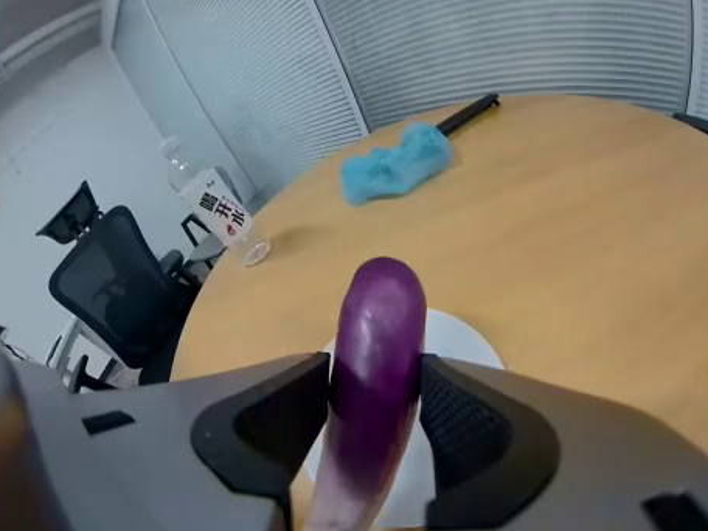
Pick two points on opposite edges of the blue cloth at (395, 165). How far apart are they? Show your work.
Physical span ≈ 19.1 cm
Opposite edges: (344, 194), (444, 138)
Apparent span = √((444 - 344)² + (194 - 138)²) = 115 px
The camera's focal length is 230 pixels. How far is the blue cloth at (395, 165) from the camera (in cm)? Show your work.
Depth = focal length × physical span / apparent span = 230 × 19.1 / 115 = 38.2 cm
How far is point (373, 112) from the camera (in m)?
0.832
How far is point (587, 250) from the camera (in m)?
0.176
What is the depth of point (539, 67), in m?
0.481
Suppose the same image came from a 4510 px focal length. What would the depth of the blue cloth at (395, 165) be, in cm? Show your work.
Depth = focal length × physical span / apparent span = 4510 × 19.1 / 115 = 749.1 cm
